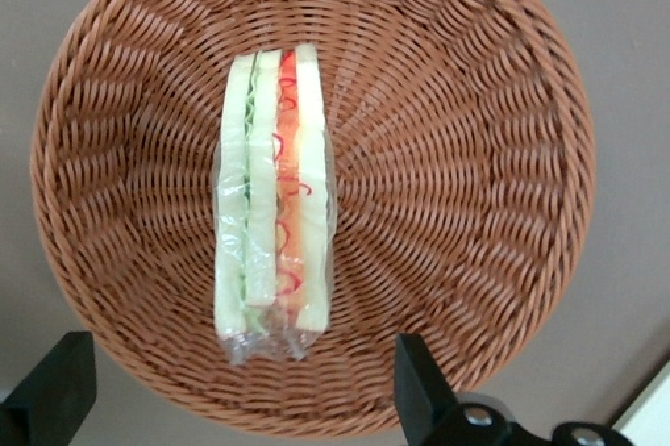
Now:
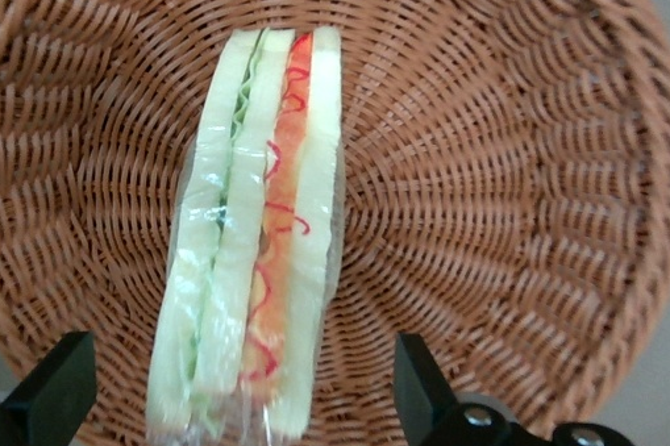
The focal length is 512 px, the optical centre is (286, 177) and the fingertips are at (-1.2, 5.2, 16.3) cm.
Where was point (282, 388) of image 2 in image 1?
[306, 297]
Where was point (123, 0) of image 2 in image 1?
[148, 45]
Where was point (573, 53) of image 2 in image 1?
[491, 39]
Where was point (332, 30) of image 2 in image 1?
[309, 46]
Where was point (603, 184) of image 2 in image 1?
[532, 133]
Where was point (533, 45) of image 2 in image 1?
[463, 35]
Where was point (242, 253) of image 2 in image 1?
[266, 210]
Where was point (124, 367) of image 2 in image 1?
[182, 333]
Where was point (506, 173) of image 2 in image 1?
[461, 136]
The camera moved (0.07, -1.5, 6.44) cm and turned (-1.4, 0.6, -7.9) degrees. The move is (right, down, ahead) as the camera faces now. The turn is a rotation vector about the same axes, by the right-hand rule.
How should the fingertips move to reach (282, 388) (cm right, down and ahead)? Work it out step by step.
Match in image 1: (306, 297)
Lens distortion: small
Without the rotation = (306, 297) rotated by (1.4, -0.6, 7.9) degrees = (285, 285)
Parallax in y = 285 - 388 = -103 px
Pixels from centre = 285 - 177 = 108 px
Depth = (focal length × move down - pixels from centre × move ahead) / parallax = (512 × (-1.5) - 108 × 6.44) / (-103) = (-768 - 695.52) / (-103) = -1463.52 / (-103) = 14.2 cm
Right of the camera = (x - centre x) × depth / focal length = (282 - 286) × 14.2 / 512 = -0.1 cm
Down from the camera = (y - centre y) × depth / focal length = (388 - 177) × 14.2 / 512 = 5.9 cm
From the fingertips = (right, down, depth) - fingertips = (-0.1, 5.9, 14.2) - (-1.2, 5.2, 16.3) = (1.1, 0.7, -2.1) cm
Between the fingers? yes
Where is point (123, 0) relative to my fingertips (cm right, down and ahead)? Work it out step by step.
Match in image 1: (148, 45)
Lens distortion: small
Without the rotation = (148, 45) rotated by (1.4, -0.6, 7.9) degrees = (162, 13)
Parallax in x = 162 - 123 = 39 px
Pixels from centre = 162 - 286 = -124 px
Depth = (focal length × move right - pixels from centre × move ahead) / parallax = (512 × 0.07 - (-124) × 6.44) / 39 = (35.84 - (-798.56)) / 39 = 834.4 / 39 = 21.4 cm
Right of the camera = (x - centre x) × depth / focal length = (123 - 286) × 21.4 / 512 = -6.8 cm
Down from the camera = (y - centre y) × depth / focal length = (0 - 177) × 21.4 / 512 = -7.4 cm
From the fingertips = (right, down, depth) - fingertips = (-6.8, -7.4, 21.4) - (-1.2, 5.2, 16.3) = (-5.6, -12.6, 5.1) cm
Between the fingers? no
